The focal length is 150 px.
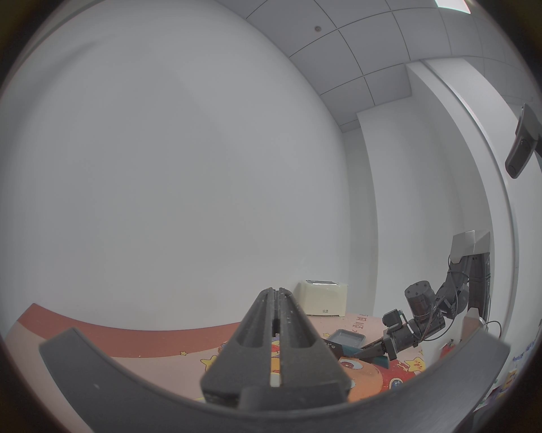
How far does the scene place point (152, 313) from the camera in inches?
11.04

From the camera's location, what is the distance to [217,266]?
1.447 feet

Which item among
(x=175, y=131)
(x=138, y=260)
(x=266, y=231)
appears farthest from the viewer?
(x=266, y=231)

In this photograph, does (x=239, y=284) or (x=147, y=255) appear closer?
(x=147, y=255)

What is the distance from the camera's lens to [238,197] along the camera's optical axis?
0.533 metres

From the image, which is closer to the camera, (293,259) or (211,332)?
(211,332)

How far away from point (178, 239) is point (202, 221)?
8.9 cm

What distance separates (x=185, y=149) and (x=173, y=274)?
1.230 ft

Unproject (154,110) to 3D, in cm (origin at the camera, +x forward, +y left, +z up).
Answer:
(33.1, 36.2, 33.3)

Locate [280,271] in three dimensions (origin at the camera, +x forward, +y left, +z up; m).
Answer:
(0.637, -0.052, -0.250)

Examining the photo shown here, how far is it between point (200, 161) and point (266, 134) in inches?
15.42

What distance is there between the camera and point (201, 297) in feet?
1.267

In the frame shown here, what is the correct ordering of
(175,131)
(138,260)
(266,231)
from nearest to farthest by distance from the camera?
(138,260) < (175,131) < (266,231)

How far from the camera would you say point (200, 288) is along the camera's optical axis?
390mm

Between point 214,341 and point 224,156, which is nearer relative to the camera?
point 214,341

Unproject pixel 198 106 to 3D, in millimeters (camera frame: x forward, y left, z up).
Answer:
(441, 259, 403)

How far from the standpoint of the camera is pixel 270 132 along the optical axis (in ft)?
2.337

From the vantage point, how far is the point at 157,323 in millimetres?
279

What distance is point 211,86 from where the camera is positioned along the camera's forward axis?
481 millimetres

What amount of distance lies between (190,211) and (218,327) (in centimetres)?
37.2

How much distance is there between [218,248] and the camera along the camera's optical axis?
453mm

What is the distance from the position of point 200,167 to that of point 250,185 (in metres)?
0.207

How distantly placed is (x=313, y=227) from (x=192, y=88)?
91.7cm
